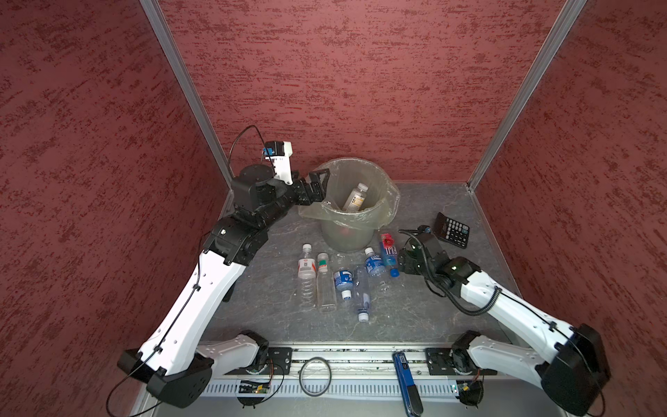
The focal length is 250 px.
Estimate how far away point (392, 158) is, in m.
1.155
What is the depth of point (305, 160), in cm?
116.3
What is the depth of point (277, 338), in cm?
80.5
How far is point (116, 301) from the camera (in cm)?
63.5
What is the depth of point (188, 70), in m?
0.867
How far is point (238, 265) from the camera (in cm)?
42.8
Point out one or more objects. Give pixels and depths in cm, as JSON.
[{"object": "black calculator", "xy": [445, 229], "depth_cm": 104.1}]
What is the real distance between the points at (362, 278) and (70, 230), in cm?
77.3
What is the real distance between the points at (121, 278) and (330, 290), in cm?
58.3
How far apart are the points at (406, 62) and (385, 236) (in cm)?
61.0
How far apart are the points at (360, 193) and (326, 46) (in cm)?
50.2
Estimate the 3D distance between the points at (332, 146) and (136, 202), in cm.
70.8
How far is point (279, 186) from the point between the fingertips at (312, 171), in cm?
12.3
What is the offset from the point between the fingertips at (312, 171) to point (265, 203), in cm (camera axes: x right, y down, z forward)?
-6.6, 8.1, -17.4
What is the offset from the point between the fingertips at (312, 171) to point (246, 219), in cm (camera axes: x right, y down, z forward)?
-10.2, 10.9, -16.6
